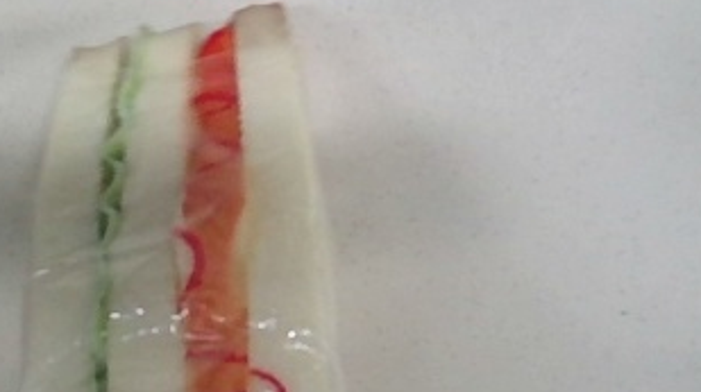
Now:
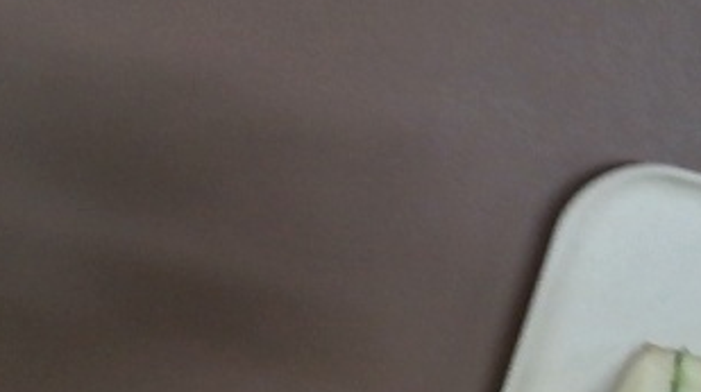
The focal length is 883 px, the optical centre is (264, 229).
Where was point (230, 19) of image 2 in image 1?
out of view
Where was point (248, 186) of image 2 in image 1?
out of view
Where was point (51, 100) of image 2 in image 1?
out of view
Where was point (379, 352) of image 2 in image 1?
out of view
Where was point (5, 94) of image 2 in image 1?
out of view
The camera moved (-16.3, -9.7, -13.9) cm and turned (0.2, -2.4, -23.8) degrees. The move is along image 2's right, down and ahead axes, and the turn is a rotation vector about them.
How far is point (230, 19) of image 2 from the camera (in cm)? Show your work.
Same point in image 1: out of view, so can't triangulate
Estimated depth ≈ 33.9 cm
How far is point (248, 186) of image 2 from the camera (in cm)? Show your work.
Same point in image 1: out of view, so can't triangulate
Estimated depth ≈ 34.8 cm
